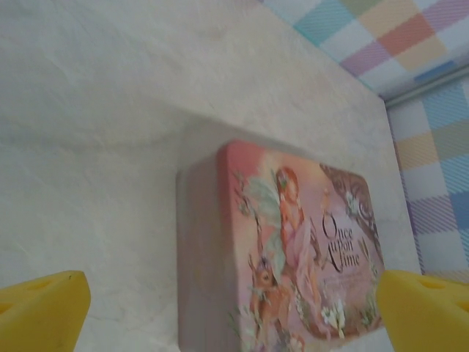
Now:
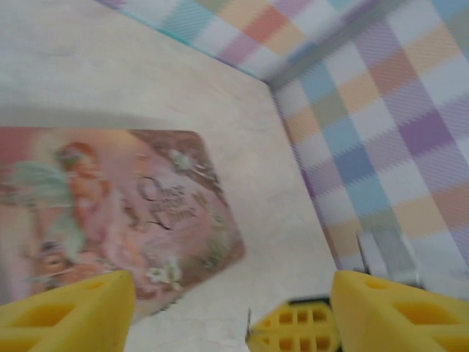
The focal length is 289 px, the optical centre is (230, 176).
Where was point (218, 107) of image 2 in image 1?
[337, 115]
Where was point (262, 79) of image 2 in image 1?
[378, 94]
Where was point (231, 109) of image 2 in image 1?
[349, 120]
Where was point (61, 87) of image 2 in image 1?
[210, 66]
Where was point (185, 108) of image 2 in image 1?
[309, 109]
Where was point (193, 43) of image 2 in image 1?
[323, 46]
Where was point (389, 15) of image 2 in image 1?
out of view
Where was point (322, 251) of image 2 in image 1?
hidden
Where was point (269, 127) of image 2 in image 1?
[381, 147]
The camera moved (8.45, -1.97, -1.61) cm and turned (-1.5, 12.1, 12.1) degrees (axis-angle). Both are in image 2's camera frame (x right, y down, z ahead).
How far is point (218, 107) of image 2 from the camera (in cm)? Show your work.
Same point in image 1: (337, 115)
Lens distortion: small
Corrected for the turn = (337, 115) rotated by (1.5, -12.1, -12.1) degrees = (258, 96)
Shift in x = 258 - 218 = 40 px
Pixels from centre = 258 - 230 = 28 px
Depth = (focal length × move right - pixels from centre × move ahead) / shift = (289 × 8.45 - 28 × (-1.61)) / 40 = (2442.05 - (-45.08)) / 40 = 2487.13 / 40 = 62.2 cm
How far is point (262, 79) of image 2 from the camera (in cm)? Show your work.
Same point in image 1: (378, 94)
Lens distortion: small
Corrected for the turn = (378, 94) rotated by (1.5, -12.1, -12.1) degrees = (290, 71)
Shift in x = 290 - 262 = 28 px
Pixels from centre = 290 - 230 = 60 px
Depth = (focal length × move right - pixels from centre × move ahead) / shift = (289 × 8.45 - 60 × (-1.61)) / 28 = (2442.05 - (-96.6)) / 28 = 2538.65 / 28 = 90.7 cm
